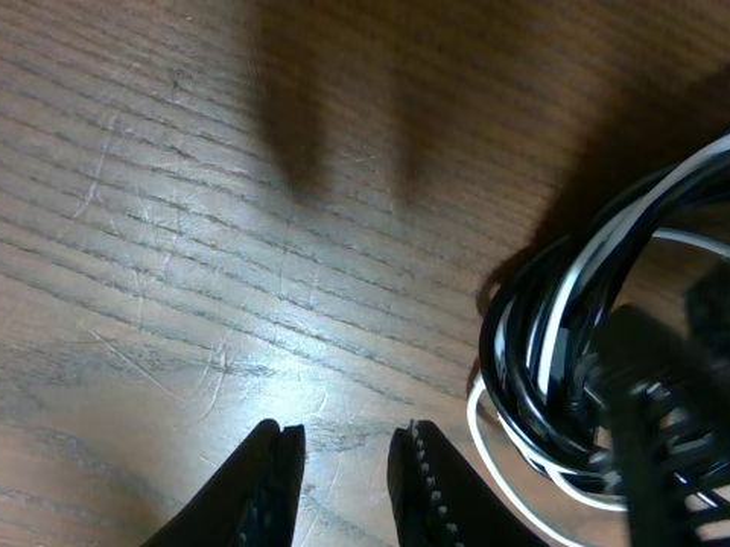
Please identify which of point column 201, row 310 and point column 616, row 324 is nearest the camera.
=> Point column 616, row 324.
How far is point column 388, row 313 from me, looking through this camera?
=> Approximately 145 millimeters.
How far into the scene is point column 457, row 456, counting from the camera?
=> Approximately 78 millimeters.
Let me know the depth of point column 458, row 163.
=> Approximately 129 millimeters.
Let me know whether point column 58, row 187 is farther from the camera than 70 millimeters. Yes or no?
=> Yes.
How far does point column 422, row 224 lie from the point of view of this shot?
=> Approximately 135 millimeters.
